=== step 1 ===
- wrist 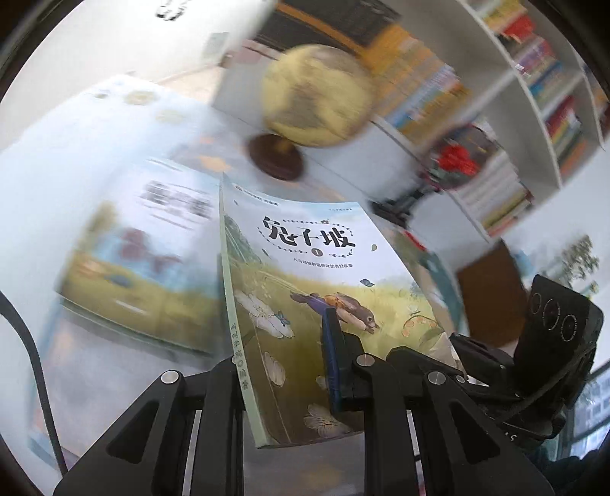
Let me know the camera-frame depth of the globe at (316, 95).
0.273 metres

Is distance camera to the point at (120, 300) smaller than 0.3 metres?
yes

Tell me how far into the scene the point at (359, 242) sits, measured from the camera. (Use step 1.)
0.205 metres

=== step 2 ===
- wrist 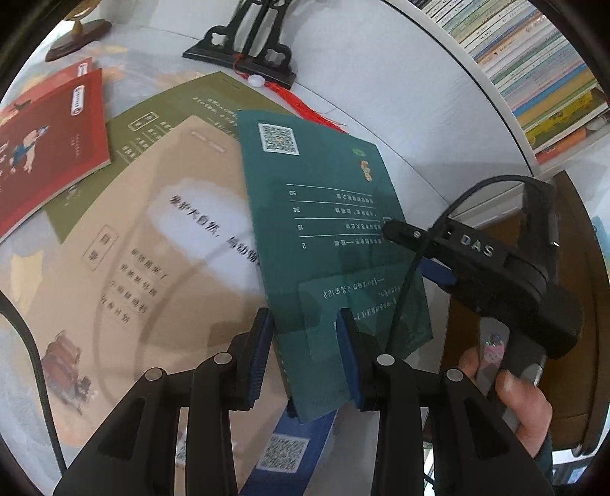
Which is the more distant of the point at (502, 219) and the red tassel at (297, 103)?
the point at (502, 219)

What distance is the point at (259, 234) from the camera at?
0.136 metres

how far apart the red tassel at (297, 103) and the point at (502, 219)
0.389 metres

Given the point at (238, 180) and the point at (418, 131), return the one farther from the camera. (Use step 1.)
the point at (418, 131)

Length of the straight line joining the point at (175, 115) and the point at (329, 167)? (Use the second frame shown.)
0.141 metres

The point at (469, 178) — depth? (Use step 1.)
0.491 metres

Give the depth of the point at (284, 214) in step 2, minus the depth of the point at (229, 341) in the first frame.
-0.083 metres

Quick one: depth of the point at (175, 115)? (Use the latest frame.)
0.151 metres

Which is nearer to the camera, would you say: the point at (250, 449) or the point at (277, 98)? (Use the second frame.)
the point at (250, 449)

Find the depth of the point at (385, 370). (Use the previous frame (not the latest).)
0.076 metres

